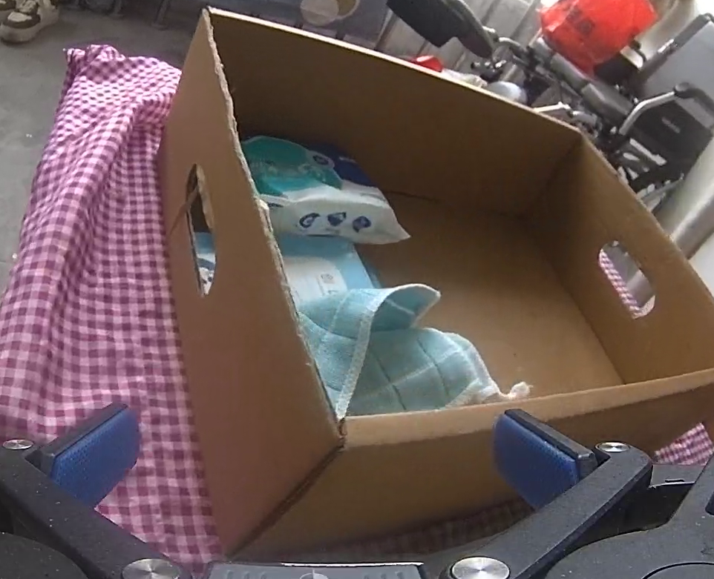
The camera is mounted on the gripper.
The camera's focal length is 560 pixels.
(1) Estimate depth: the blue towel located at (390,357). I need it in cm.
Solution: 27.5 cm
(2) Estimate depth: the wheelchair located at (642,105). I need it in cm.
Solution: 108.8 cm
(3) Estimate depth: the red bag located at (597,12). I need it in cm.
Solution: 119.8 cm
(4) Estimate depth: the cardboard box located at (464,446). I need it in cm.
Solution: 16.7 cm
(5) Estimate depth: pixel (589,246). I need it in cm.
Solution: 46.9 cm
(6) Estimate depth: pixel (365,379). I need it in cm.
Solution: 26.2 cm
